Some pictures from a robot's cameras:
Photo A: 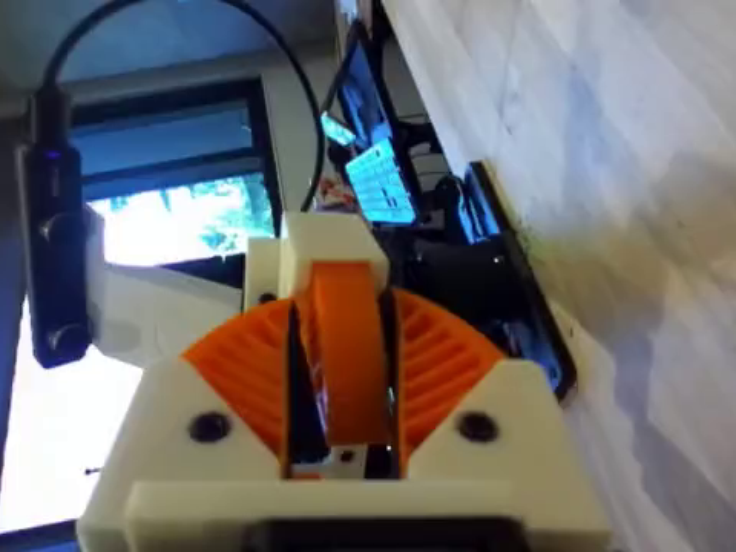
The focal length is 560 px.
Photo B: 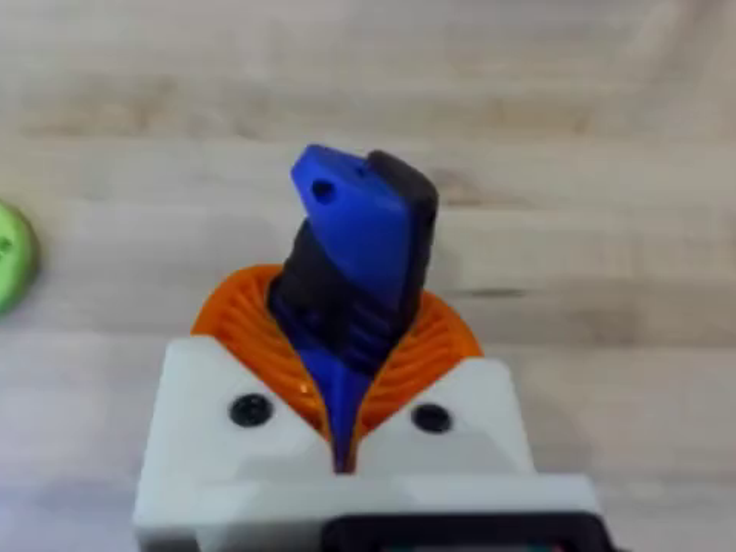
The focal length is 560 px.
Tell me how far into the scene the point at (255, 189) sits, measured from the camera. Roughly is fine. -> about 41 centimeters
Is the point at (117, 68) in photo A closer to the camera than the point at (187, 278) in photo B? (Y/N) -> N
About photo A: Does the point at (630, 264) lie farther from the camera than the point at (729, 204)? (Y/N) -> Y
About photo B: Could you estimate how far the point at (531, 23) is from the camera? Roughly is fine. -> about 44 centimeters
